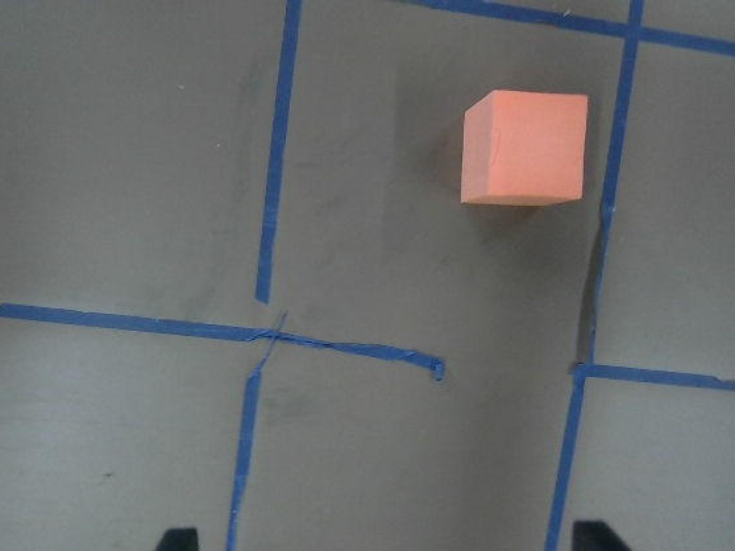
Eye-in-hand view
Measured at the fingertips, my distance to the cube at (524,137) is 283 millimeters.
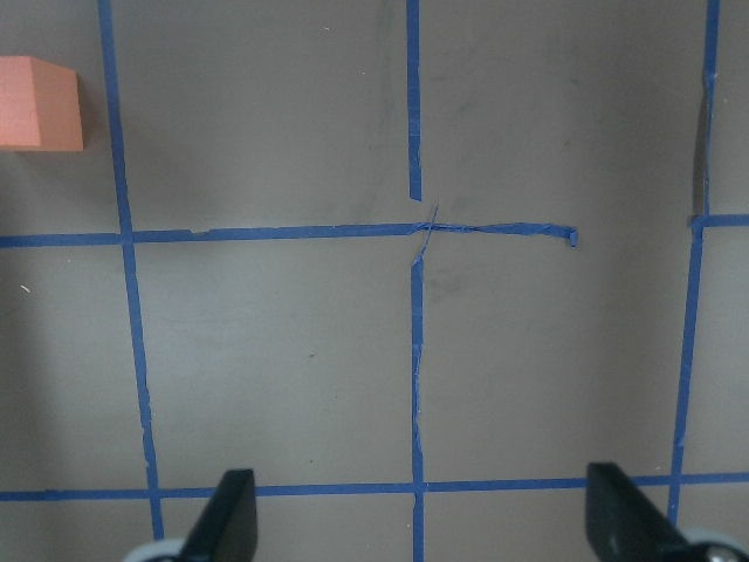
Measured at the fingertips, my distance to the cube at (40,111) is 385 millimeters.
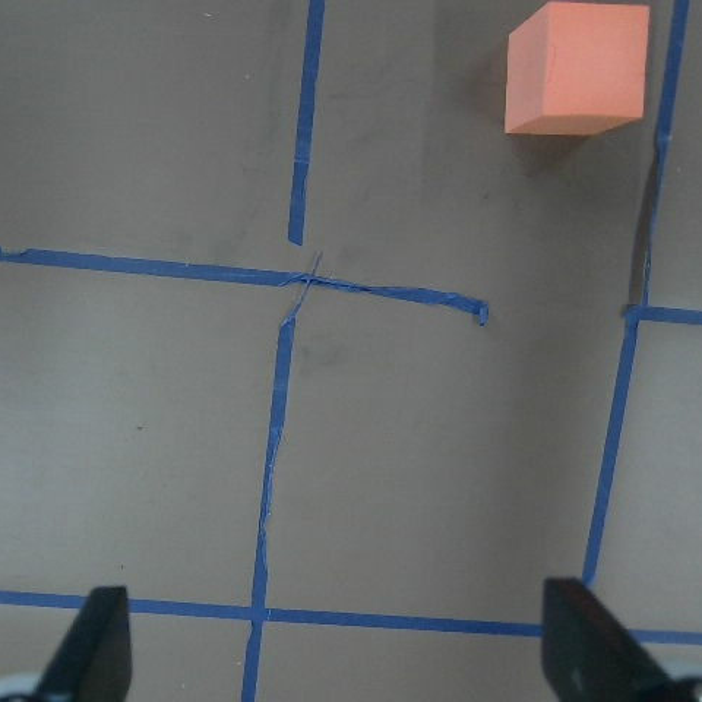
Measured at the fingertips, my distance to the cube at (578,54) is 354 millimeters.
